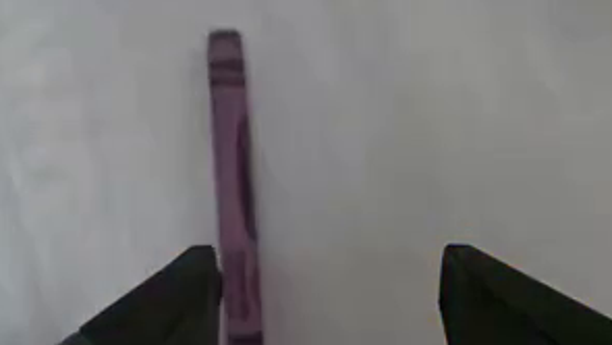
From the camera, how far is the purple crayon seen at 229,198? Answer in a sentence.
The z-distance from the camera to the purple crayon seen at 229,198 is 14.4 cm.
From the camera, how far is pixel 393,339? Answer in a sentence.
The z-distance from the camera to pixel 393,339 is 13.9 cm.
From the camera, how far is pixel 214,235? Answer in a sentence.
The z-distance from the camera to pixel 214,235 is 14.3 cm.
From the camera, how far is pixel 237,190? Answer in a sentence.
The z-distance from the camera to pixel 237,190 is 14.4 cm.
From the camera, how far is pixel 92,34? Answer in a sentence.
The z-distance from the camera to pixel 92,34 is 15.3 cm.
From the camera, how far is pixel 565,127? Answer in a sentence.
The z-distance from the camera to pixel 565,127 is 15.4 cm.
